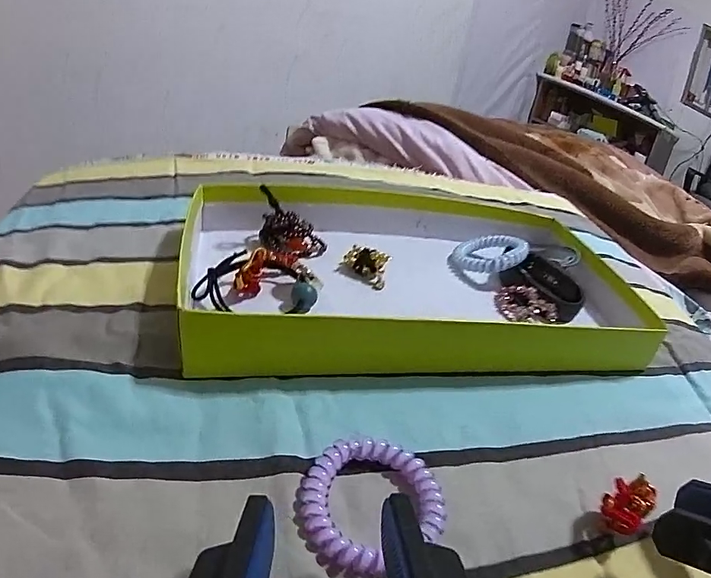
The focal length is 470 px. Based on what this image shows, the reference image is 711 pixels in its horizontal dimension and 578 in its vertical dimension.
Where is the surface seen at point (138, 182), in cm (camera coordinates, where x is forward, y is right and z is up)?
(36.8, -18.3, 10.0)

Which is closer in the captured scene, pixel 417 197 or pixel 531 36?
pixel 417 197

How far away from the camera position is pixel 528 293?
27.6 cm

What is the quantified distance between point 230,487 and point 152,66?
4.117 feet

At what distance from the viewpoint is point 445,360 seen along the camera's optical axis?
8.35 inches

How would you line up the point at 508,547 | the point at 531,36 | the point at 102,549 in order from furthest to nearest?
the point at 531,36
the point at 508,547
the point at 102,549

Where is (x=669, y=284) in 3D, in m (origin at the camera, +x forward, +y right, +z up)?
(0.516, 0.410, 0.028)

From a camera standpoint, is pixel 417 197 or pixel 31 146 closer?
pixel 417 197

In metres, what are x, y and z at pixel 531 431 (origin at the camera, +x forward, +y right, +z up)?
(0.198, 0.082, -0.062)

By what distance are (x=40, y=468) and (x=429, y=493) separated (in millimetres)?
145

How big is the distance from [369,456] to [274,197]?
175 millimetres

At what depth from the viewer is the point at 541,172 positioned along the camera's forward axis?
2.337 ft

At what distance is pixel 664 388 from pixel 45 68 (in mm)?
1299

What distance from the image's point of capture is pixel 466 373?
0.226 m

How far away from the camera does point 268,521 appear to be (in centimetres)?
10.3

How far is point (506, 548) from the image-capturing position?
14.4 cm

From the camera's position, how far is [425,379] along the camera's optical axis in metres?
0.213

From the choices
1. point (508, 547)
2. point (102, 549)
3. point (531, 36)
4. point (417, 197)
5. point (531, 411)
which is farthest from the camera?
point (531, 36)

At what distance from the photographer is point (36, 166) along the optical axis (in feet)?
3.242

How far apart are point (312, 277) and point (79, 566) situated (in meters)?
0.185

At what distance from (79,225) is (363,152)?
0.509 m

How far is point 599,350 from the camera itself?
0.235 m
